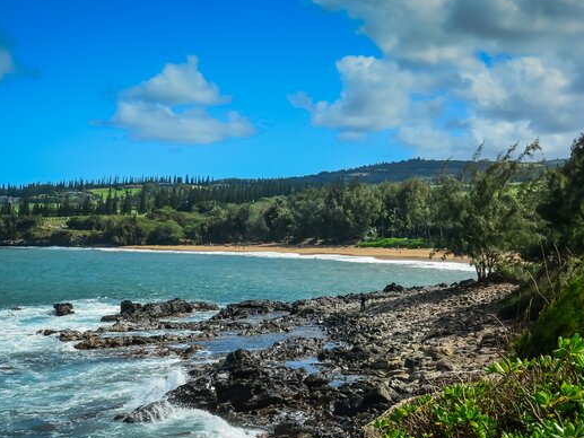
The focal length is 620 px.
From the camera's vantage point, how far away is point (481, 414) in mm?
4738

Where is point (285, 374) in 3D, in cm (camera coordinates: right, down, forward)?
(-21, 497, 2001)

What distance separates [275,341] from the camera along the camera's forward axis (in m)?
29.3

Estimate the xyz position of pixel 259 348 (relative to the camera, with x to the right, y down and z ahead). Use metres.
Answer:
(-1.45, 5.74, 27.78)

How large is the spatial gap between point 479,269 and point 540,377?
33674 millimetres

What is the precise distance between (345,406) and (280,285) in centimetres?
4476

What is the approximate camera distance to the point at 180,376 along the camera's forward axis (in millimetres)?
21570

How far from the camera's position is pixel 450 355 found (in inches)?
780

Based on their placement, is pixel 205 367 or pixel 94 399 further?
pixel 205 367

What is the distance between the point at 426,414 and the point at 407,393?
35.8 ft

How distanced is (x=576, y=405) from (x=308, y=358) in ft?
66.3

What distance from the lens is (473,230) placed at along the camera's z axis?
3475cm

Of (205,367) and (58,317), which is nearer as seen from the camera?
(205,367)

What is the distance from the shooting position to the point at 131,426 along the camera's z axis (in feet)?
54.4

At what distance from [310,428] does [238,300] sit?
1346 inches

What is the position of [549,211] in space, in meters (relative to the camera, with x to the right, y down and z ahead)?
(13.73, -0.39, 32.99)

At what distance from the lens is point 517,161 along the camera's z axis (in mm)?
35672

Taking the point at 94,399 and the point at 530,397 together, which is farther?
the point at 94,399

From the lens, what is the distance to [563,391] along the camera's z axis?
166 inches

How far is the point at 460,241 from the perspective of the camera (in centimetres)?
3540

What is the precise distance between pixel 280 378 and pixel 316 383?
3.70 ft

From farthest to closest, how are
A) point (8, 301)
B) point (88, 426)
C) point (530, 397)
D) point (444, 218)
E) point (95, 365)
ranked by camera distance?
point (8, 301) > point (444, 218) > point (95, 365) > point (88, 426) > point (530, 397)

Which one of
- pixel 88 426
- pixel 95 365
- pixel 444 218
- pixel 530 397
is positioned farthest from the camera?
pixel 444 218
